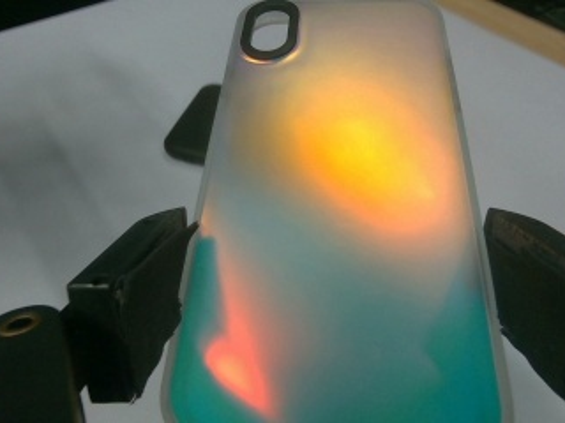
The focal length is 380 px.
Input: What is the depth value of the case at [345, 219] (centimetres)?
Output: 8.4 centimetres
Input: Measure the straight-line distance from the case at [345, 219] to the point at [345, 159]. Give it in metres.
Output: 0.015 metres
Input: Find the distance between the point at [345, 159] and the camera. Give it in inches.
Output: 3.6 inches
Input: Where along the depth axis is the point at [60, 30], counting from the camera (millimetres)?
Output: 360 millimetres
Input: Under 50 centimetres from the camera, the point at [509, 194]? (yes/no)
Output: yes
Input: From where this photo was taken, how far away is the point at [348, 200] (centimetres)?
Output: 8.6 centimetres
